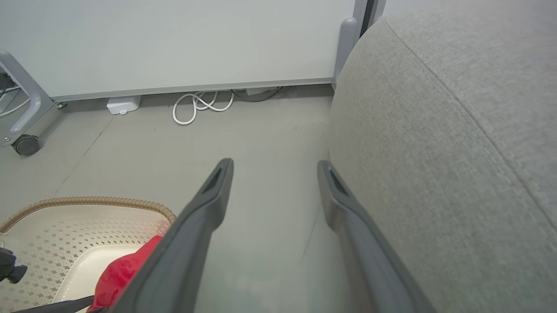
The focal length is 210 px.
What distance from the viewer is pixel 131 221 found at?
0.34 metres

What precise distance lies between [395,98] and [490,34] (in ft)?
0.30

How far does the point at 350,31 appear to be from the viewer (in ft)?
1.76

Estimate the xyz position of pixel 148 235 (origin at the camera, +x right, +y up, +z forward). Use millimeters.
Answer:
(-227, -144, 369)

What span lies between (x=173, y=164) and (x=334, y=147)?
0.42 m

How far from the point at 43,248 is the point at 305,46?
695mm

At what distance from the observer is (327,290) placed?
35.8 centimetres

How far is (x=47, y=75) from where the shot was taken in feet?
1.98

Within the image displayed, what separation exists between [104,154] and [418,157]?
0.74 m

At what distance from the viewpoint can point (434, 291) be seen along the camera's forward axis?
0.12 metres

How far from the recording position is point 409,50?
201 mm

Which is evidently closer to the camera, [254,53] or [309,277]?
[309,277]

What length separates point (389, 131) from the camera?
18.7 cm

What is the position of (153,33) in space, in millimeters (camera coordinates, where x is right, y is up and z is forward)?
(-316, 312, 531)

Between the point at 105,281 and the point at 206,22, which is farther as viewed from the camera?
the point at 206,22

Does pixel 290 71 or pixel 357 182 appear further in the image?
pixel 290 71

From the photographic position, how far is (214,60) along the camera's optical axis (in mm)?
591
